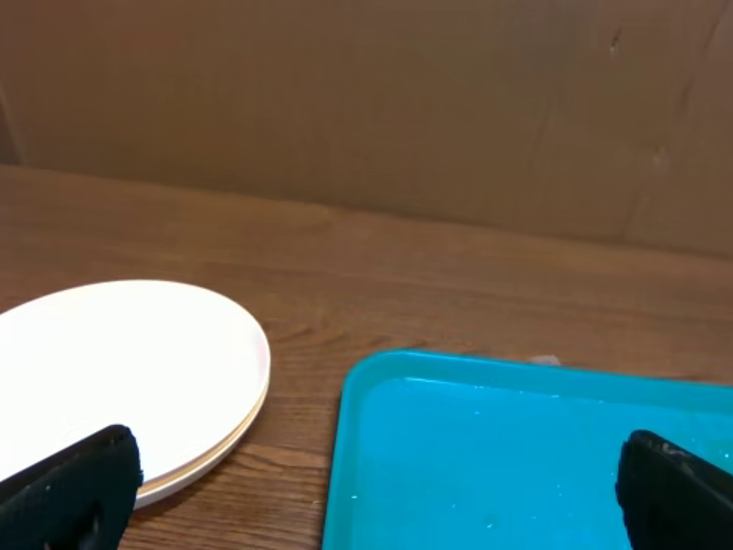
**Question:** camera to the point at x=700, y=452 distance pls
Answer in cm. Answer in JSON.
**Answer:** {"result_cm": 32.7}

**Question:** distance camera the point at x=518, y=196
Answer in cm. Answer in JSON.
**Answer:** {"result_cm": 60.5}

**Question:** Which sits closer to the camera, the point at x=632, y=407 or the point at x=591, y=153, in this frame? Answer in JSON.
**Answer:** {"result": "point at x=632, y=407"}

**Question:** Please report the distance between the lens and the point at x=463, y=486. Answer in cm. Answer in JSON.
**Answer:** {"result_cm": 28.5}

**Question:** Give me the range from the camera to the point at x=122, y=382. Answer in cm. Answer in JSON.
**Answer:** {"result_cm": 31.9}

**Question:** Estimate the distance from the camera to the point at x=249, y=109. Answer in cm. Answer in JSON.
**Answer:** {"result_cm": 57.1}

